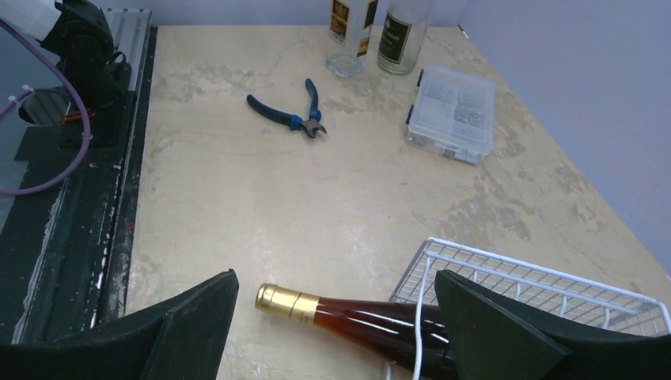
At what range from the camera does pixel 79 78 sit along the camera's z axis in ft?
1.509

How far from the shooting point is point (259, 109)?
1.863 ft

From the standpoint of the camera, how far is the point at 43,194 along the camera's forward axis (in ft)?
1.388

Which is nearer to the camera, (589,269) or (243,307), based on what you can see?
(243,307)

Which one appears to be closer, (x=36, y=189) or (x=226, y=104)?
(x=36, y=189)

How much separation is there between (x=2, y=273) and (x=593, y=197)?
0.805 meters

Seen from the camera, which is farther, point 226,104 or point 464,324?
point 226,104

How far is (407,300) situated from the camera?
39.1 centimetres

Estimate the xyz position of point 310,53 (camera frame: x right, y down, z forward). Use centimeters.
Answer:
(-6.5, -29.1, 70.9)

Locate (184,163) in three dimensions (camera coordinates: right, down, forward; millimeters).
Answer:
(-226, -44, 493)

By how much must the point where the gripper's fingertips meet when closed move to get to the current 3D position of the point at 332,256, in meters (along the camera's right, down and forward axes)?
(-0.009, 0.042, 0.287)

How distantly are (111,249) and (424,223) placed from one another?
0.397 m

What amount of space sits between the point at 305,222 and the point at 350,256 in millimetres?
76

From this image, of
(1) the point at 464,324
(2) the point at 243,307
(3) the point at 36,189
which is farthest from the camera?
(3) the point at 36,189

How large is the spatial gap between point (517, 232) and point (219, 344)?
1.566 feet

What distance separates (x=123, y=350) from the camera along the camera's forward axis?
2.67 inches

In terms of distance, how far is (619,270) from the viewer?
0.479 m

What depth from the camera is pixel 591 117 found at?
22.76 inches

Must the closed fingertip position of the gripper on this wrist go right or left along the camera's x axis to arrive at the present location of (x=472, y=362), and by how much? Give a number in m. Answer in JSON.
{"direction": "right", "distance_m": 0.044}

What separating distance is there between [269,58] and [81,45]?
0.321 m

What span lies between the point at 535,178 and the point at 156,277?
0.577 meters

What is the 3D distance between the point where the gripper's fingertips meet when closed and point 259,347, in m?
0.260

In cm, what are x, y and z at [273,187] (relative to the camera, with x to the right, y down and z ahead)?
(-9.7, -1.0, 48.7)

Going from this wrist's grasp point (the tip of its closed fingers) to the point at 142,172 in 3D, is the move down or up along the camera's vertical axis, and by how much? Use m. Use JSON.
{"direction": "up", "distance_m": 0.065}

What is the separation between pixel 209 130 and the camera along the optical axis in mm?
538

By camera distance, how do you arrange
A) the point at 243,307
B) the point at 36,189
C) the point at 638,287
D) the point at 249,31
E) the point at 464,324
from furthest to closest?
1. the point at 249,31
2. the point at 638,287
3. the point at 36,189
4. the point at 243,307
5. the point at 464,324

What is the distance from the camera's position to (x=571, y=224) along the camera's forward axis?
519 millimetres
